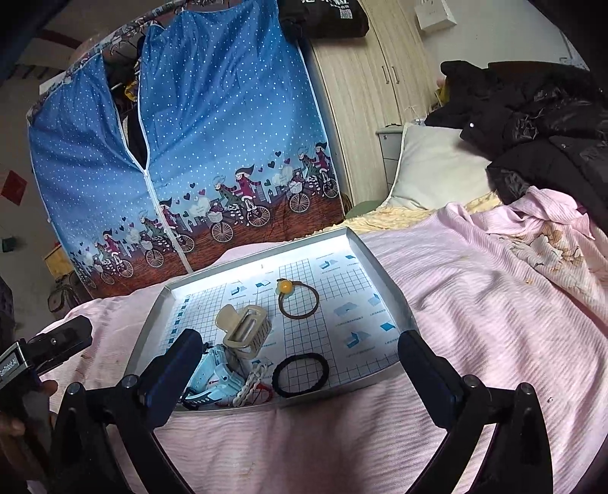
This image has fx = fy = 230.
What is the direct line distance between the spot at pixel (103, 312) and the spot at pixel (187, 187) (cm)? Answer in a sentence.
As the crow flies, the spot at pixel (103, 312) to the spot at pixel (187, 187) is 60.5 cm.
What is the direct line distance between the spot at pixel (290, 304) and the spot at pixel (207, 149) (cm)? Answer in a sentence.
As the crow flies, the spot at pixel (290, 304) to the spot at pixel (207, 149) is 78.4 cm.
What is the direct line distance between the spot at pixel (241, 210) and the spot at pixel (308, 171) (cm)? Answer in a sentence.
As the crow flies, the spot at pixel (241, 210) to the spot at pixel (308, 171) is 33.3 cm.
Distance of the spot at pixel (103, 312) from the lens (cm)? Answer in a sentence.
The estimated depth of the spot at pixel (103, 312) from the camera is 41.4 cm.
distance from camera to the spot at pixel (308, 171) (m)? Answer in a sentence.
In camera coordinates, the spot at pixel (308, 171) has a depth of 0.956 m.
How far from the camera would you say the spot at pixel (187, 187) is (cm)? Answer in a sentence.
From the lens, the spot at pixel (187, 187) is about 83.6 cm away.
